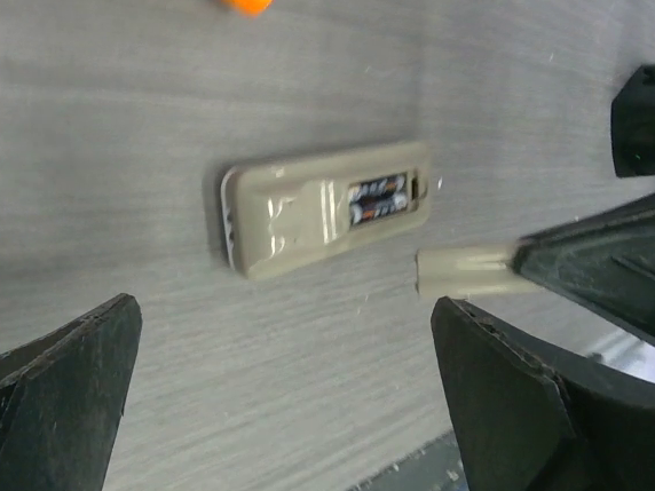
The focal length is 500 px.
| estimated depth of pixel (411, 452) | 35.3 cm |
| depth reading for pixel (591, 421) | 7.4 cm |
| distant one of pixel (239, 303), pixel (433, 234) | pixel (433, 234) |
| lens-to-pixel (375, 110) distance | 26.8 cm |
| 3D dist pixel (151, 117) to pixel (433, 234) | 20.1 cm |
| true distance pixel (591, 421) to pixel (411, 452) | 30.5 cm |
